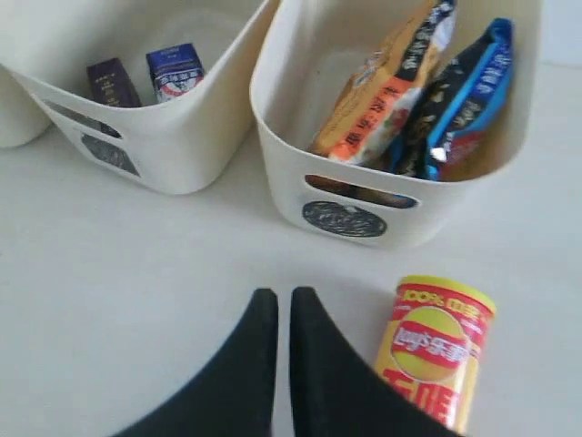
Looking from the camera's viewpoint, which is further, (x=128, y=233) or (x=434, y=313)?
(x=128, y=233)

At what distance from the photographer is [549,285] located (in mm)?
380

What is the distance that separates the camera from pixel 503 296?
1.235ft

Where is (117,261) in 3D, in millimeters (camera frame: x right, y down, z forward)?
(-151, 54, 397)

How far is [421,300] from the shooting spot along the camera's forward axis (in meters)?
0.315

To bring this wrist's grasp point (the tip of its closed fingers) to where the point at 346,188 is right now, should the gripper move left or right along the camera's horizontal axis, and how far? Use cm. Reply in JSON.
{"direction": "right", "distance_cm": 4.2}

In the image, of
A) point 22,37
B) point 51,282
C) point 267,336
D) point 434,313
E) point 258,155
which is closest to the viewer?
point 267,336

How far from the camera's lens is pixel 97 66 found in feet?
1.374

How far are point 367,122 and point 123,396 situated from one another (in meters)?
0.274

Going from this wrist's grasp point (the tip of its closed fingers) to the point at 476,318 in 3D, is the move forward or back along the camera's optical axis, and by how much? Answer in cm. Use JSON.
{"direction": "forward", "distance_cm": 18.4}

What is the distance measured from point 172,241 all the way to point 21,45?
0.195 metres

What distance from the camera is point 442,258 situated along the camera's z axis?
392mm

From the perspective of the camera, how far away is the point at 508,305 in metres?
0.373

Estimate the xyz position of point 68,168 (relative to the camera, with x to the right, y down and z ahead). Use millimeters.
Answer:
(-216, -30, 443)

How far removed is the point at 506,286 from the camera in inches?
14.96

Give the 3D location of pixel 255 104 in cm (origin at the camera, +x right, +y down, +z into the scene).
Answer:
(-2.2, -6.2, 28.9)

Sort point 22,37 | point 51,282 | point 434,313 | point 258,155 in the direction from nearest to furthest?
point 434,313, point 22,37, point 51,282, point 258,155

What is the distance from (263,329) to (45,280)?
36.4 centimetres

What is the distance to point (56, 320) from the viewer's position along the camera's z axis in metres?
0.374

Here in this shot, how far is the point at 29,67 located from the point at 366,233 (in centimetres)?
29.8

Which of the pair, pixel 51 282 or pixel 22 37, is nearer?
pixel 22 37

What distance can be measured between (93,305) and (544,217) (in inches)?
15.86

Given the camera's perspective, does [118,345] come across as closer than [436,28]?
No

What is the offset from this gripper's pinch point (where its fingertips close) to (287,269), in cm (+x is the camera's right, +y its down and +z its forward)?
(0.0, 2.9, 27.0)

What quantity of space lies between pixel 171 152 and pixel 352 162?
143mm

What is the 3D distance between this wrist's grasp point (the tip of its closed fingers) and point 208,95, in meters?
0.230

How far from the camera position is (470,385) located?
292mm
